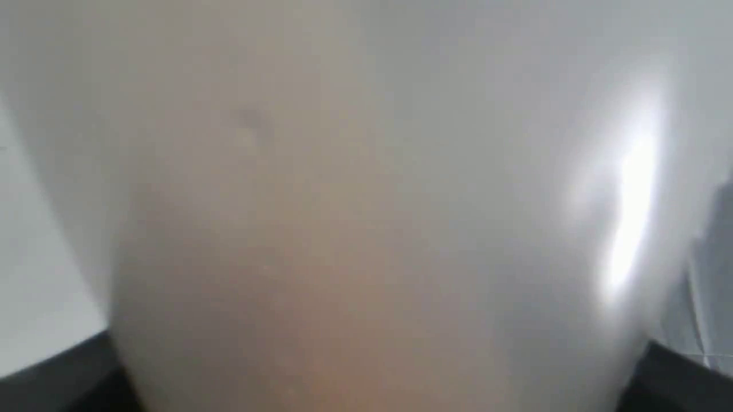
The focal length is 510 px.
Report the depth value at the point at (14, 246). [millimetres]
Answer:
202 mm, roughly.
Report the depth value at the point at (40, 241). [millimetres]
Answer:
205 mm, roughly.
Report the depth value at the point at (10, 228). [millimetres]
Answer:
201 mm, roughly.
